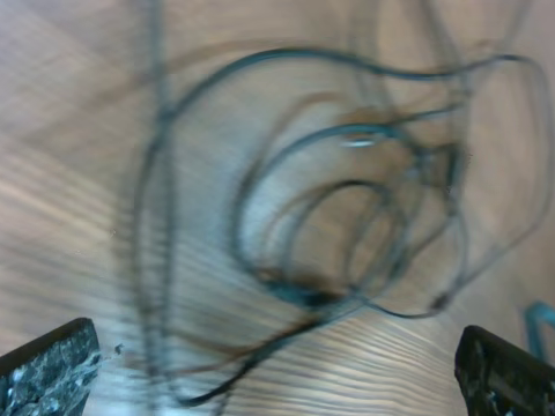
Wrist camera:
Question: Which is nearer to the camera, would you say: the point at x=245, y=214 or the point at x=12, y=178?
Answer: the point at x=12, y=178

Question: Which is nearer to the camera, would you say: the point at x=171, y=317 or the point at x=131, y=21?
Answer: the point at x=131, y=21

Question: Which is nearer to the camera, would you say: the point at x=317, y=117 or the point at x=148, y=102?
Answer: the point at x=148, y=102

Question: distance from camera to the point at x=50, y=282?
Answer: approx. 15.3 cm

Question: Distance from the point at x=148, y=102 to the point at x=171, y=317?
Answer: approx. 10.6 cm

